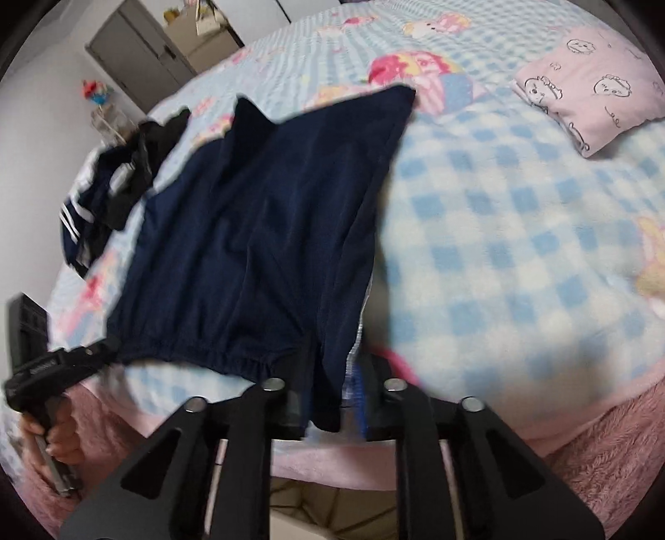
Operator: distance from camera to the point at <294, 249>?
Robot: The range from the camera to the point at <294, 249> is 14.1 cm.
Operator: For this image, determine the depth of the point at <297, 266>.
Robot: From the look of it, the point at <297, 266> is 13.8 cm from the camera.
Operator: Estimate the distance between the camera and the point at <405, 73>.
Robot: From where the picture was taken, the point at <405, 73> is about 21.9 cm away.
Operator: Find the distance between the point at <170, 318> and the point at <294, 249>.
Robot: The point at <170, 318> and the point at <294, 249> sit about 11.9 cm from each other.
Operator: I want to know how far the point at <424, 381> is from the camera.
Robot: From where the picture was taken, the point at <424, 381> is about 9.3 cm away.
